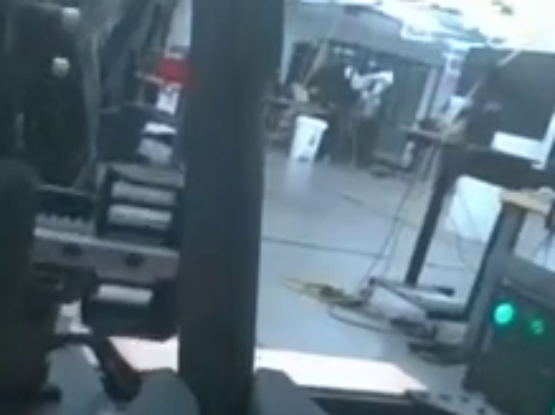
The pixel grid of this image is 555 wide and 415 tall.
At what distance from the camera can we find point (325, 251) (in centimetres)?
497.3

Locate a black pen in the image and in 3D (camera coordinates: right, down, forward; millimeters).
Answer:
[221,110], at (-7, -11, 96)

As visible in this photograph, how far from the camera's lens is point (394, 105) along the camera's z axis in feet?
17.452

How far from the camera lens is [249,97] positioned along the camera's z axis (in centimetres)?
9.6

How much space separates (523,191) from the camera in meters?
3.963

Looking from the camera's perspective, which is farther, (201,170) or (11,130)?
(11,130)

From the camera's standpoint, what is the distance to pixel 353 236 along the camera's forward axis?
5.028 metres

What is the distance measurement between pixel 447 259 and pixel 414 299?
14.84 inches

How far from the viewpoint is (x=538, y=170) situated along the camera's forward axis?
4048mm

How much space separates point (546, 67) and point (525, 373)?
150.1 cm

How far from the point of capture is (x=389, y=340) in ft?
12.747

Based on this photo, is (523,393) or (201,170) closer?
(201,170)

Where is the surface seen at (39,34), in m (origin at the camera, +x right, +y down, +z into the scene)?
(-0.077, -0.056, 0.261)

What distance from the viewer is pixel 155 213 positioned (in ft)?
0.909

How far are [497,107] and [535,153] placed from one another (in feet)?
0.934

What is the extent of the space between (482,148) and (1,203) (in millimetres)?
4082

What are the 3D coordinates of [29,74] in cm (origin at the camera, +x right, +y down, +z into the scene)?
(-8.1, -4.3, 26.2)
